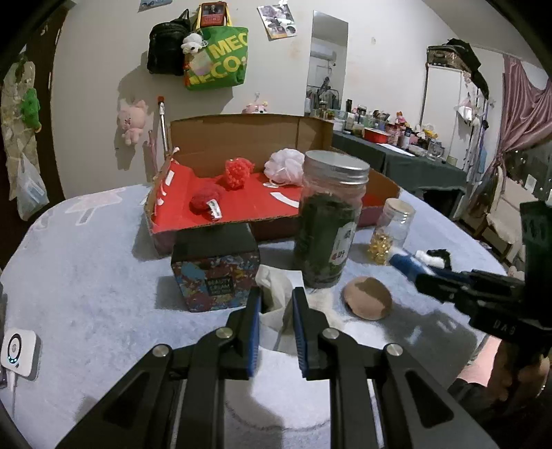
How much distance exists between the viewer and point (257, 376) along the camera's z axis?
0.13 meters

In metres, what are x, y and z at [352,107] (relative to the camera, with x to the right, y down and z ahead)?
(0.565, -0.988, 1.284)

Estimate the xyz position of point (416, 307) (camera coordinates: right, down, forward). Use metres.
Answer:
(0.155, 0.075, 0.189)

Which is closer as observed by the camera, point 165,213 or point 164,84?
point 165,213

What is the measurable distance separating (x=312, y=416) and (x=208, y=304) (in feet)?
0.42

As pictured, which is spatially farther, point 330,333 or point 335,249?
point 335,249

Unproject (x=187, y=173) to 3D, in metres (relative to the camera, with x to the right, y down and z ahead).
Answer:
(-0.178, -0.131, 0.382)

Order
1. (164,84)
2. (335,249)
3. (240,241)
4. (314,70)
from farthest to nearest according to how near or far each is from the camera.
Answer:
(314,70), (164,84), (335,249), (240,241)

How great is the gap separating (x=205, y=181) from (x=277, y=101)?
3.419ft

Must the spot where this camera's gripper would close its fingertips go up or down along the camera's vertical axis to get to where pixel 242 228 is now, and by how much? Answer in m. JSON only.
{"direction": "up", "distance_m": 0.044}

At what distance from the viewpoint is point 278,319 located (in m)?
0.11

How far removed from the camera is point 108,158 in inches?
36.84

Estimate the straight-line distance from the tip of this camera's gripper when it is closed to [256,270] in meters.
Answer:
0.04

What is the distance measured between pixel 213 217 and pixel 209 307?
0.508 ft

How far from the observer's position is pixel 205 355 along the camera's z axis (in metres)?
0.07

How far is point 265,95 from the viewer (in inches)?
42.69

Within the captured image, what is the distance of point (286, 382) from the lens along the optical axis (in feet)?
0.43

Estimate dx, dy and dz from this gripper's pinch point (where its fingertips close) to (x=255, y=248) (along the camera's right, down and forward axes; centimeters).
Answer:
(-1.5, -2.8, 2.6)

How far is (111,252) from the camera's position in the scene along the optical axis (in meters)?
0.22

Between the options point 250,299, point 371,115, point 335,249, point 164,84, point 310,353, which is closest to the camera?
point 310,353

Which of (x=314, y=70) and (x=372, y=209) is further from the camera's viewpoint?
(x=314, y=70)

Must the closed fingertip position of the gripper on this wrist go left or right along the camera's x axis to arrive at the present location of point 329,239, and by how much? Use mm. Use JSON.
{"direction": "right", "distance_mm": 45}

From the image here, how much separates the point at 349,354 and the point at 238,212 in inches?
10.82

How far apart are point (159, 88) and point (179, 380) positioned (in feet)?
4.44

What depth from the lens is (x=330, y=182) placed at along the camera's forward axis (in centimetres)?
15.2

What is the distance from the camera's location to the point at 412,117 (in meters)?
1.47

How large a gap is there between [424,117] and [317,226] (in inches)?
88.05
